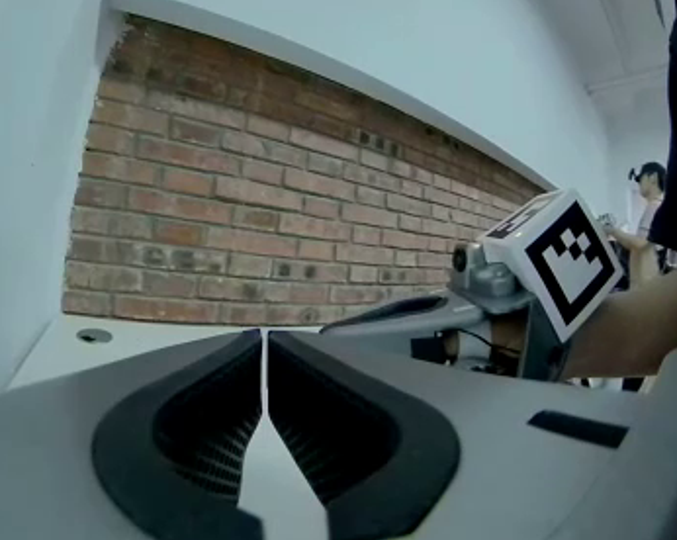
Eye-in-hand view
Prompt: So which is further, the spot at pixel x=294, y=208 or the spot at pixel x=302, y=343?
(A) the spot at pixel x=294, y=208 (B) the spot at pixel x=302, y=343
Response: (A) the spot at pixel x=294, y=208

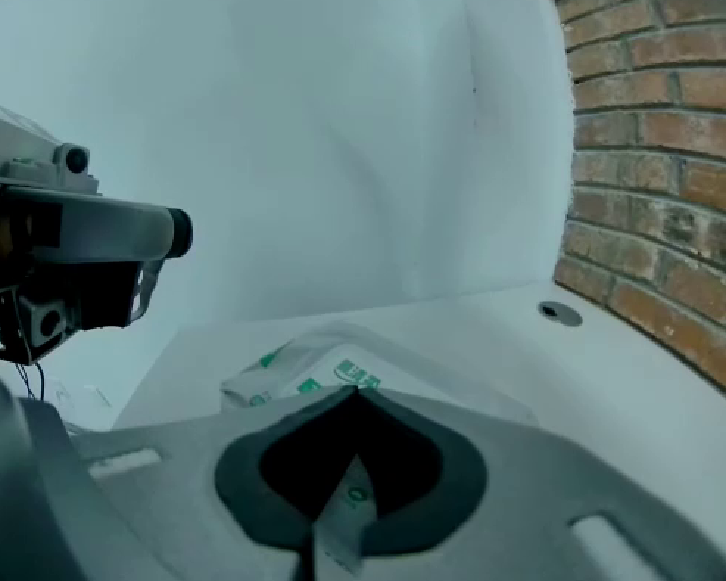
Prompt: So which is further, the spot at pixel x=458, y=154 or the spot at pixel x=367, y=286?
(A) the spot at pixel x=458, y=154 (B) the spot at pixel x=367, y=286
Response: (B) the spot at pixel x=367, y=286

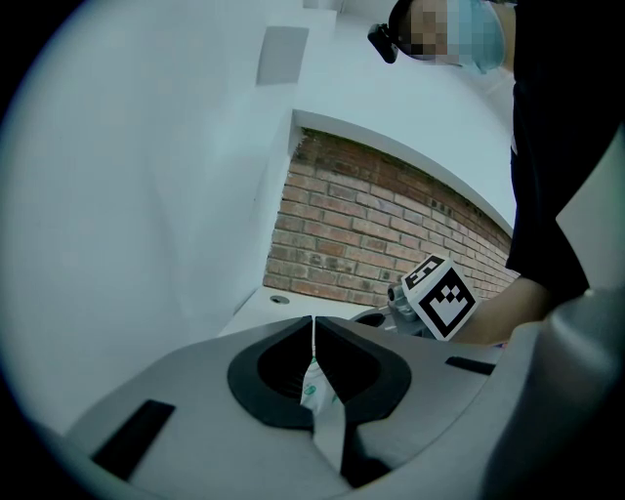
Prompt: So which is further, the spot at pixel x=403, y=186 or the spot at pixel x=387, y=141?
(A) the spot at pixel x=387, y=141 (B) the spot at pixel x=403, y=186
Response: (B) the spot at pixel x=403, y=186

